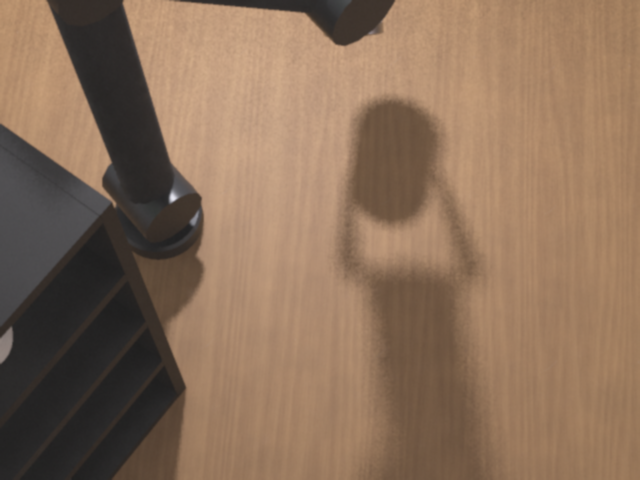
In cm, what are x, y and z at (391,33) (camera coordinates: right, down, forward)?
(10.4, -29.9, 178.4)

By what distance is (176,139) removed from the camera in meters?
1.72

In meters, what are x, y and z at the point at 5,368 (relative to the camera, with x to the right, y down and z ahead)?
(-0.293, 0.120, 1.147)

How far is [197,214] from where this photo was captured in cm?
163.6

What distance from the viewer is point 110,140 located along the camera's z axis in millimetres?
1389

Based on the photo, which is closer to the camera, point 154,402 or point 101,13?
point 101,13

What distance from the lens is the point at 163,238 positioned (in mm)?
1596

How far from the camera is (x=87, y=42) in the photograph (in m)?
1.19

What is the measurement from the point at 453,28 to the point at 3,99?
0.65 m

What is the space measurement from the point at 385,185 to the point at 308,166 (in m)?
0.11

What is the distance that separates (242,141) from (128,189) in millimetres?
254

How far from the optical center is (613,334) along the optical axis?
5.240ft

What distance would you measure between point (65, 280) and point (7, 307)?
0.16 metres

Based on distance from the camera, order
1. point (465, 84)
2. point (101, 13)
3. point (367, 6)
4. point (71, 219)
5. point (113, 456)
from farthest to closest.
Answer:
point (465, 84), point (113, 456), point (367, 6), point (101, 13), point (71, 219)

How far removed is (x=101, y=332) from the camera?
130.4cm

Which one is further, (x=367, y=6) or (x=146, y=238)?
(x=146, y=238)

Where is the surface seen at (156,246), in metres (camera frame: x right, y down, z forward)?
(-0.215, 0.009, 1.618)

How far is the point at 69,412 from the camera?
4.169 feet

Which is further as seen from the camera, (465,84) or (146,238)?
(465,84)

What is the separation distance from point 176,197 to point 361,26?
386 millimetres

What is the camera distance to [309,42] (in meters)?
1.78

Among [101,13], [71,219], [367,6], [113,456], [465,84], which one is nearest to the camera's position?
[71,219]

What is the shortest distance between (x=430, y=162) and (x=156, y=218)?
1.314ft
